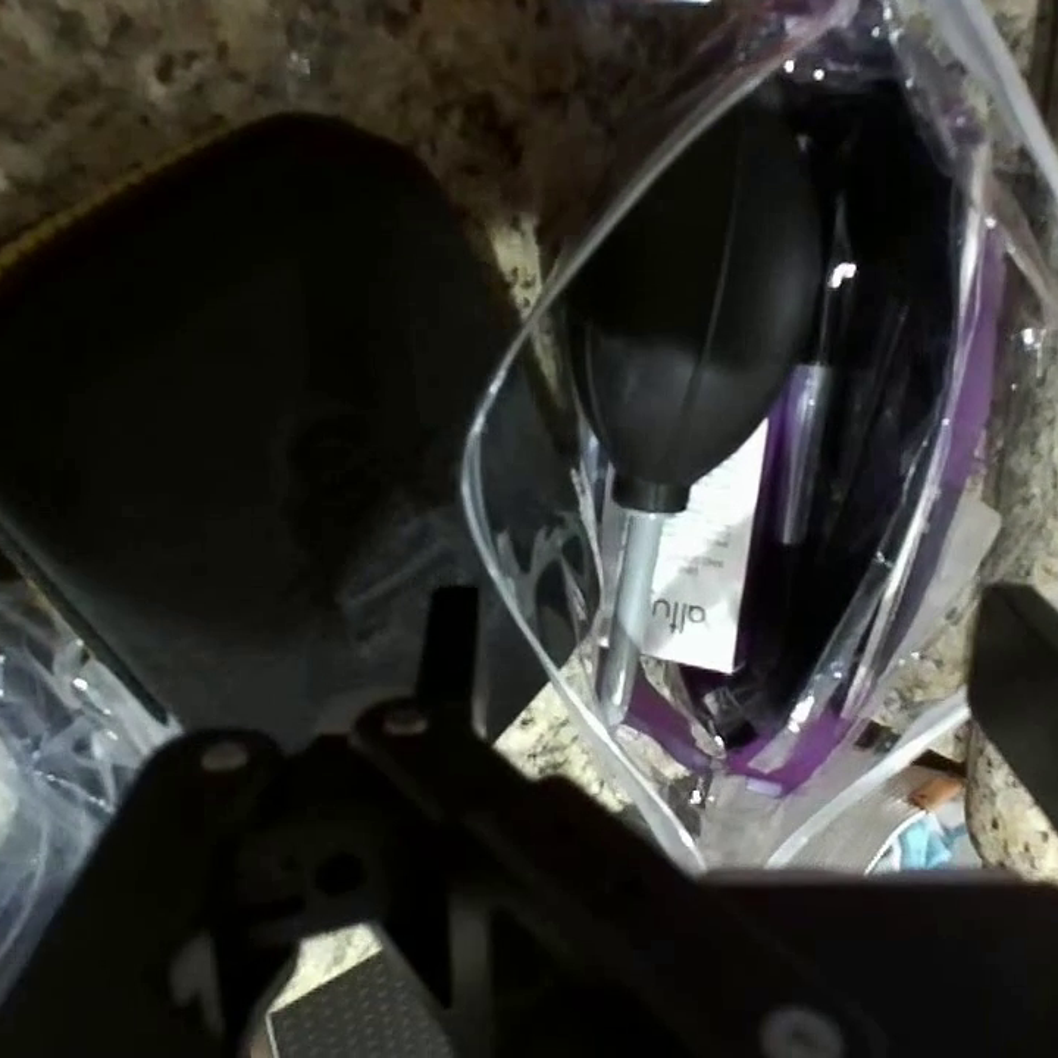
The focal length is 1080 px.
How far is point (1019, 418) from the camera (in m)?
0.28
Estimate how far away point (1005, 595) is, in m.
0.16
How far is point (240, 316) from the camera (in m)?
0.18
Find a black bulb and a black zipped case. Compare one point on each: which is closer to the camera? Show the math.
Black bulb: pixel (704, 310), depth ~ 21.7 cm
Black zipped case: pixel (225, 397), depth ~ 17.9 cm
Comparison: 17.9 < 21.7
Closer: black zipped case
